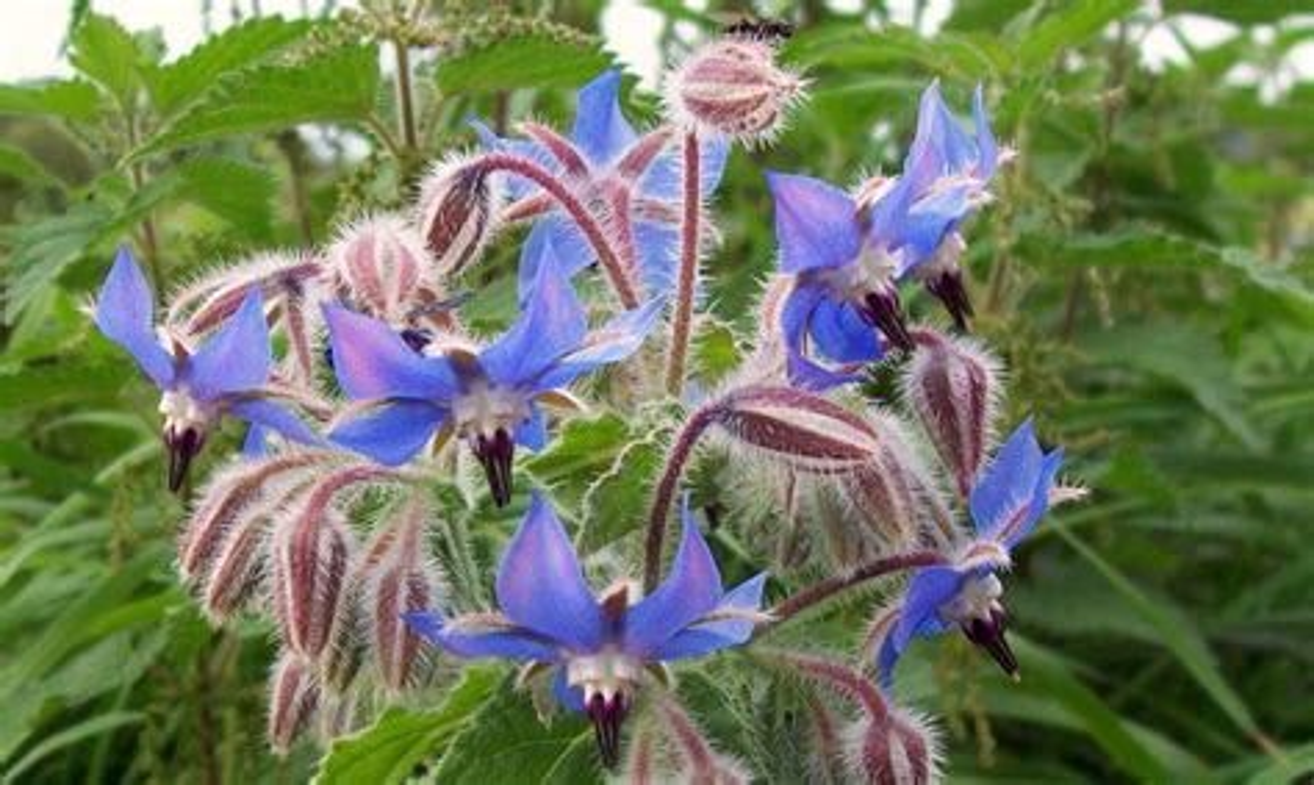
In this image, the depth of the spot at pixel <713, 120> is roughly 25 cm.
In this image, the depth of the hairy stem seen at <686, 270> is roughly 25 cm.
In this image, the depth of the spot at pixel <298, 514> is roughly 24 cm.
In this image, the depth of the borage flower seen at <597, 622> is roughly 23 cm.
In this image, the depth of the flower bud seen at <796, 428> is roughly 24 cm.
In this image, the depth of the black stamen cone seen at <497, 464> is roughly 23 cm.
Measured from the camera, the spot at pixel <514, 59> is 31 cm away.
